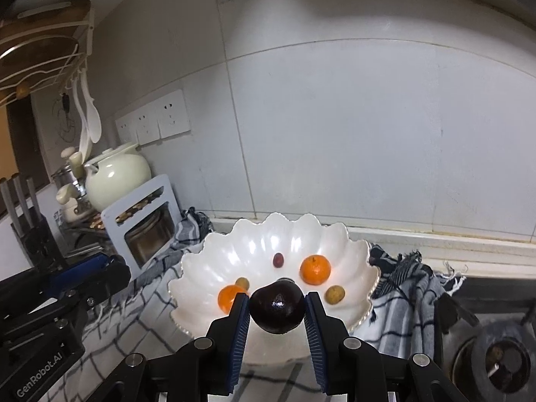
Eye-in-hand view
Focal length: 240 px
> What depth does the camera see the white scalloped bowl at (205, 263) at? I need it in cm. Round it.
37 cm.
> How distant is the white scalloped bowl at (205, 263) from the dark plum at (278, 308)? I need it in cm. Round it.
29 cm.
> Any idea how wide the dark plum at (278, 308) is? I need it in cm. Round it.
3 cm.
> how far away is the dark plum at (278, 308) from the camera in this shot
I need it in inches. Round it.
4 in.
